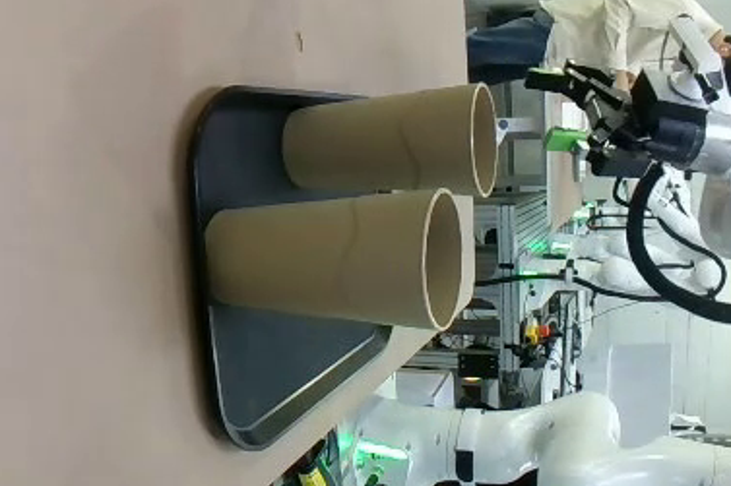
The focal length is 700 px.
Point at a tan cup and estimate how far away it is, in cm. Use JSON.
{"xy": [423, 138], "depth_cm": 48.2}
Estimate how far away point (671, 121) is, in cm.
60.9
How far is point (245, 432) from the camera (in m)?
0.494
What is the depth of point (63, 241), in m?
0.330
